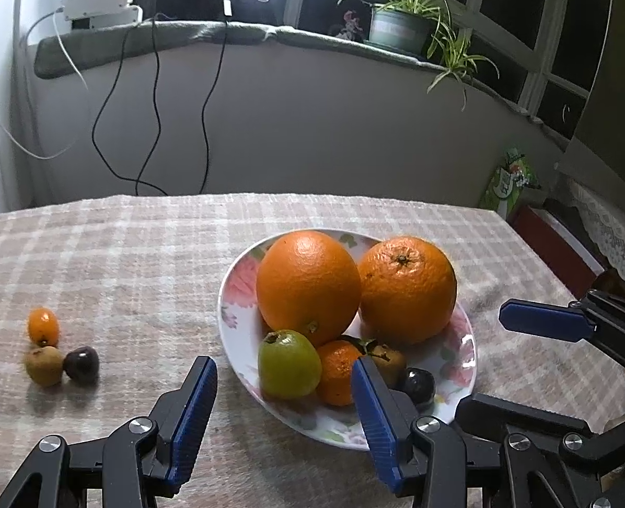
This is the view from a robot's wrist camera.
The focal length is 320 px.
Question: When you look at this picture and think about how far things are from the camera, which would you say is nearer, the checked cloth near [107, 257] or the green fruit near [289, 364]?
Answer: the green fruit

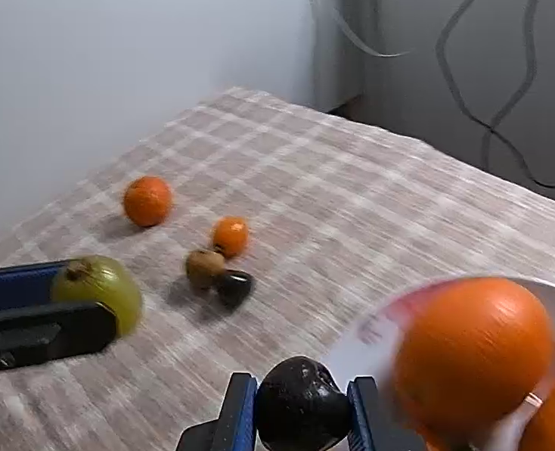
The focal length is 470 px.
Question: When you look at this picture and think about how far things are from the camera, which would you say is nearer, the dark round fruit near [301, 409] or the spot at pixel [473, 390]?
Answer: the dark round fruit near [301, 409]

